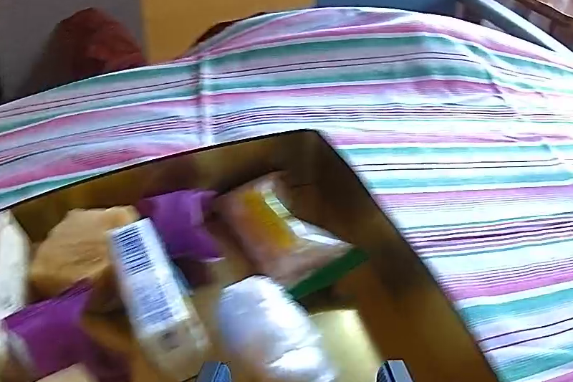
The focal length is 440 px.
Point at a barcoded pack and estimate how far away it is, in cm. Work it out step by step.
Location: (159, 299)
Edges: (126, 315), (187, 290)
Span in pixels = √((187 - 126)² + (315 - 290)²) = 66 px
True span ≈ 3.1 cm
Depth = focal length × true span / span in pixels = 440 × 3.1 / 66 = 20.7 cm
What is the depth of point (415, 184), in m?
0.358
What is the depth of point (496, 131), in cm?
43.1
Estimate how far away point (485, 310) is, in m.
0.271
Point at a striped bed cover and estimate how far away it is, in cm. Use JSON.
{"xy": [564, 198], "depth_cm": 36.3}
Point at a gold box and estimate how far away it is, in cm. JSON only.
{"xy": [427, 299], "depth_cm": 22.3}
